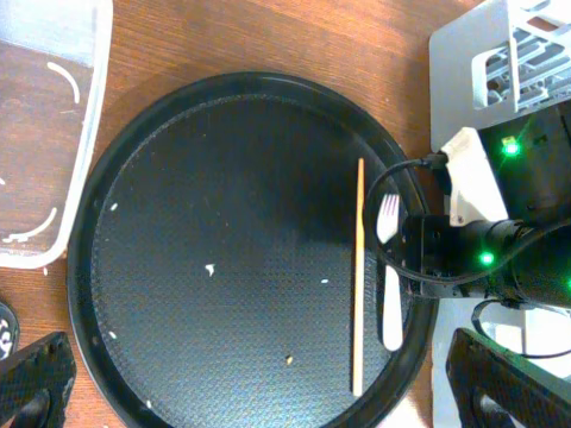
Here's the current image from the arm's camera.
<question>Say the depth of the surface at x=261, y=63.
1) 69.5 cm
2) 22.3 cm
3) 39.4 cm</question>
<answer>3</answer>
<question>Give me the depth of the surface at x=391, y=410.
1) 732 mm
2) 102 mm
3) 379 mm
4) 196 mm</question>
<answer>3</answer>
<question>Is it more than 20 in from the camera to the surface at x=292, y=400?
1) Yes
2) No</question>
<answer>2</answer>
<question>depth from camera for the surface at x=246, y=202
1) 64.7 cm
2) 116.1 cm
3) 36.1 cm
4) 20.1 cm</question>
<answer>3</answer>
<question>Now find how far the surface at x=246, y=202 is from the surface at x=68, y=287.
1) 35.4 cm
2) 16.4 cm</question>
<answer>2</answer>
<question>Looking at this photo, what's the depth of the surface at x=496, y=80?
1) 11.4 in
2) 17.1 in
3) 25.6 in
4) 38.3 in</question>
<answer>2</answer>
